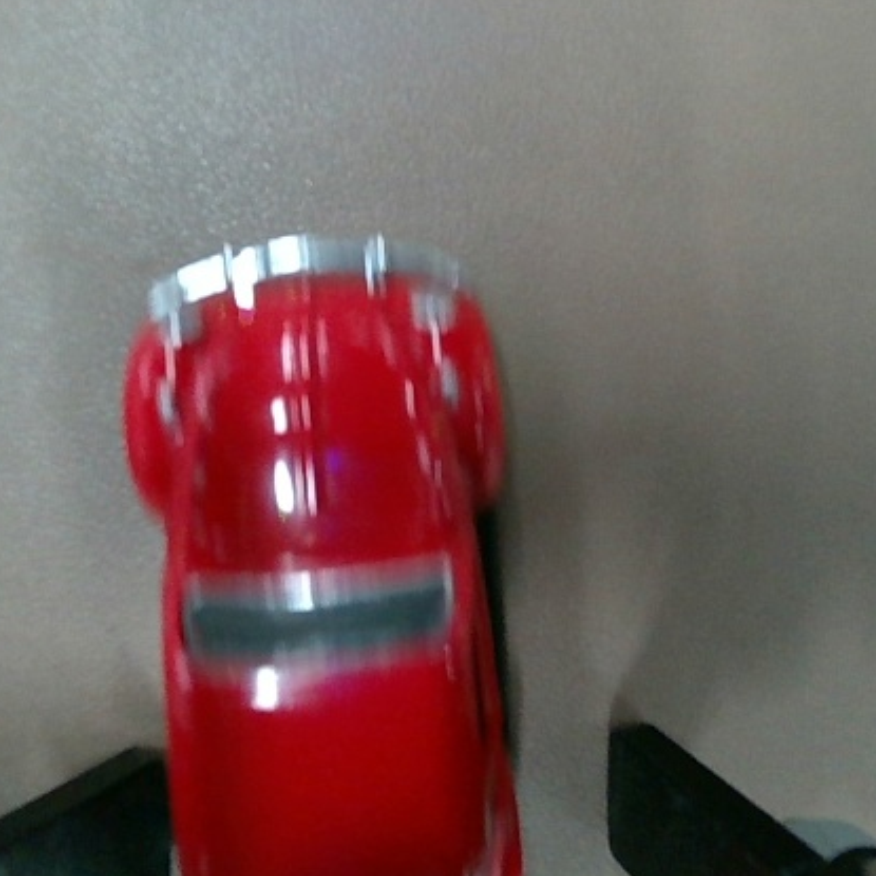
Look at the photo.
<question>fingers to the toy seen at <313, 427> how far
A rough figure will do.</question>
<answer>I estimate 0.09m.</answer>
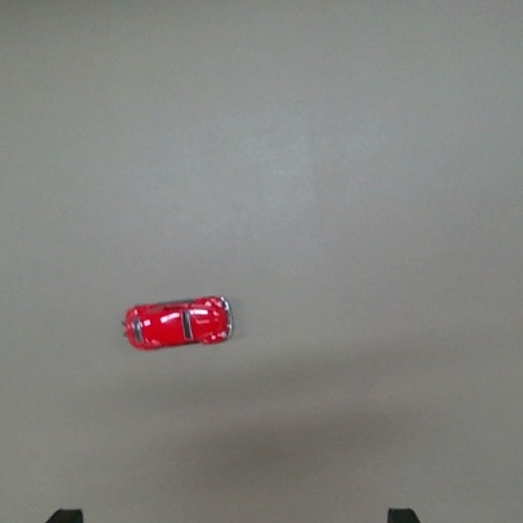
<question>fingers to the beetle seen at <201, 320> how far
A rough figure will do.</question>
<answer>I estimate 0.35m.</answer>
